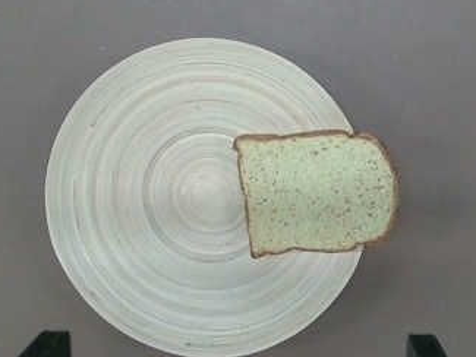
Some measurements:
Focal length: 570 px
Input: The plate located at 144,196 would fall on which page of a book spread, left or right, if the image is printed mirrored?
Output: right
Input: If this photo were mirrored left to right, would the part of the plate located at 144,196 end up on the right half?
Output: yes
